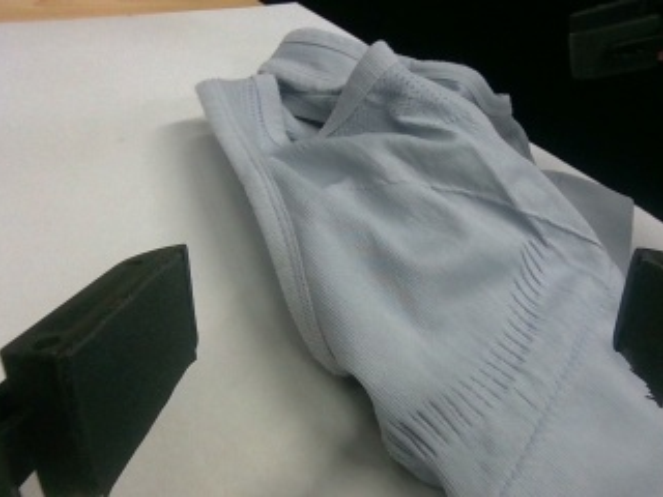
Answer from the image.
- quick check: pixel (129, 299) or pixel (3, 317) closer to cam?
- Closer: pixel (129, 299)
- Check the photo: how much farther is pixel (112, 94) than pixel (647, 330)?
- 8.5 inches.
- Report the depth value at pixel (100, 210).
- It's 8.8 inches away.
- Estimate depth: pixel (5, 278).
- It's about 7.3 inches away.
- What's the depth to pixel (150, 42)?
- I'd say 13.9 inches.
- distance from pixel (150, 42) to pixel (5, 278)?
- roughly 9.4 inches
